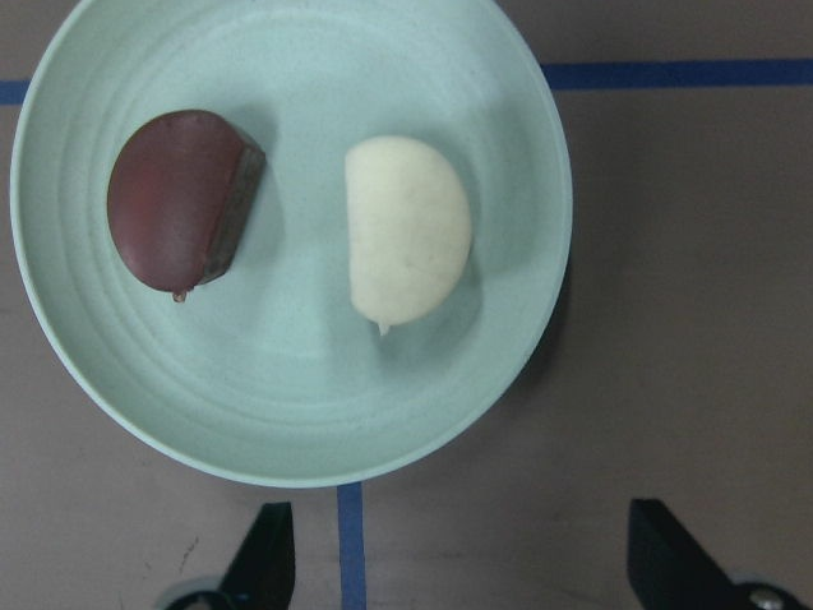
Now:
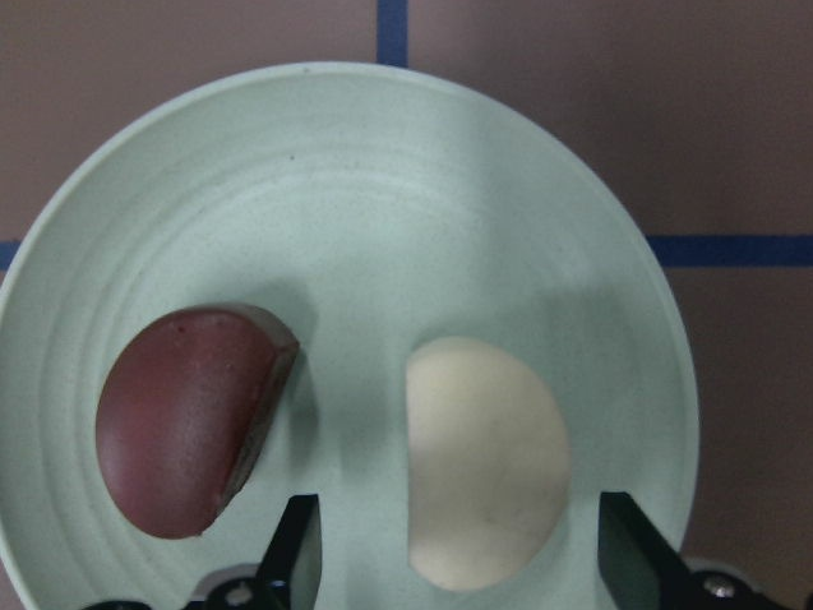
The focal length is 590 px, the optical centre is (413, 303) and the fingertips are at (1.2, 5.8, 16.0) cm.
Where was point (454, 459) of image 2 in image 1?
[382, 220]
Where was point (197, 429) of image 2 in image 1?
[185, 203]
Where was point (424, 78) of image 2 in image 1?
out of view
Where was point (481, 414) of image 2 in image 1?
[403, 187]
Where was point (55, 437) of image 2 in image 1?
[73, 235]
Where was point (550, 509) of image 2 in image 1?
[455, 258]
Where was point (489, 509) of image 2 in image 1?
[408, 256]
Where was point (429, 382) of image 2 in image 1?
[361, 162]
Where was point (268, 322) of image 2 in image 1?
[239, 131]
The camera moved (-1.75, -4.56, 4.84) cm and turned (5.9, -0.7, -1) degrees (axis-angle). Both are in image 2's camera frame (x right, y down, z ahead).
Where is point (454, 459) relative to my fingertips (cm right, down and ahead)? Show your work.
In image 1: (382, 220)
Lens distortion: small
With the camera's turn undone = (382, 220) rotated by (-5.9, 0.7, 1) degrees = (390, 281)
Disparity in y = 281 − 459 = -178 px
Pixels from centre = 281 − 303 = -22 px
Depth = (focal length × move down − pixels from centre × move ahead) ÷ disparity = (590 × (-4.56) − (-22) × 4.84) ÷ (-178) = (-2690.4 − (-106.48)) ÷ (-178) = -2583.92 ÷ (-178) = 14.5 cm
Right of the camera = (x − centre x) × depth ÷ focal length = (454 − 413) × 14.5 ÷ 590 = 1.0 cm
Down from the camera = (y − centre y) × depth ÷ focal length = (459 − 303) × 14.5 ÷ 590 = 3.8 cm
Offset = (right, down, depth) − fingertips = (1.0, 3.8, 14.5) − (1.2, 5.8, 16.0) = (-0.2, -2.0, -1.5) cm
Between the fingers? no
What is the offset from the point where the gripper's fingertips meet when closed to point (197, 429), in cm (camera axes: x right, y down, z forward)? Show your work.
In image 1: (185, 203)
Lens distortion: small
With the camera's turn undone = (185, 203) rotated by (-5.9, 0.7, 1) degrees = (197, 261)
Disparity in y = 261 − 429 = -168 px
Pixels from centre = 261 − 303 = -42 px
Depth = (focal length × move down − pixels from centre × move ahead) ÷ disparity = (590 × (-4.56) − (-42) × 4.84) ÷ (-168) = (-2690.4 − (-203.28)) ÷ (-168) = -2487.12 ÷ (-168) = 14.8 cm
Right of the camera = (x − centre x) × depth ÷ focal length = (197 − 413) × 14.8 ÷ 590 = -5.4 cm
Down from the camera = (y − centre y) × depth ÷ focal length = (429 − 303) × 14.8 ÷ 590 = 3.2 cm
Offset = (right, down, depth) − fingertips = (-5.4, 3.2, 14.8) − (1.2, 5.8, 16.0) = (-6.6, -2.6, -1.2) cm
Between the fingers? no
